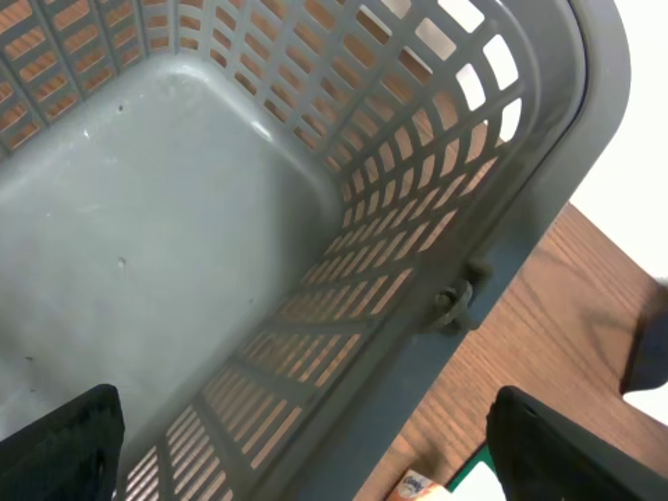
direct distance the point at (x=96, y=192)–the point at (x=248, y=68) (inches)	6.4
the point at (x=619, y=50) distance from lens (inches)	7.5
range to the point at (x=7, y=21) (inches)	10.2
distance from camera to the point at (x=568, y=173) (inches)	6.5
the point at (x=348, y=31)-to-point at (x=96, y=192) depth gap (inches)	2.3
